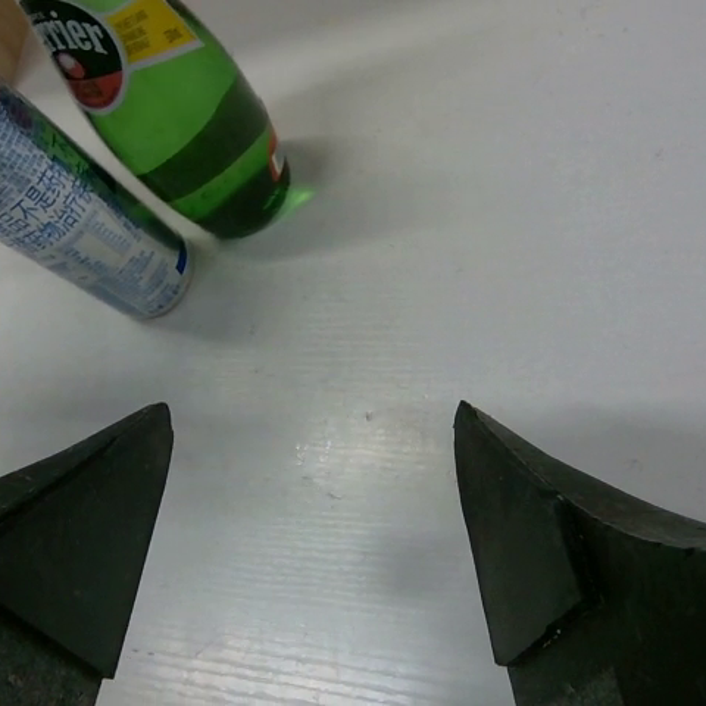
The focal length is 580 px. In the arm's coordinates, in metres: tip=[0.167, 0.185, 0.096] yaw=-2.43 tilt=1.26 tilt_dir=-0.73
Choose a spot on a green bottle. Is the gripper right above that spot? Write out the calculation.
Green bottle: pixel (150, 77)
Going straight down, the gripper lands at: (406, 473)
Gap right in the picture ≈ -0.065 m
Gap up in the picture ≈ 0.137 m
Picture right, in the arm's axes = (cos(yaw), sin(yaw)) = (cos(-2.43), sin(-2.43)) = (-0.757, -0.653)
Picture up, in the arm's axes = (-sin(yaw), cos(yaw)) = (0.653, -0.757)
Move = gap right * picture right + gap up * picture up = -0.065 * (-0.757, -0.653) + 0.137 * (0.653, -0.757) = (0.139, -0.061) m
New position = tip + move = (0.167, 0.185) + (0.139, -0.061) = (0.306, 0.124) m
Length of the move = sqrt(0.139^2 + (-0.061)^2) = 0.152 m
Lined up (within 0.02 m)? 0.152 >= 0.02, so no
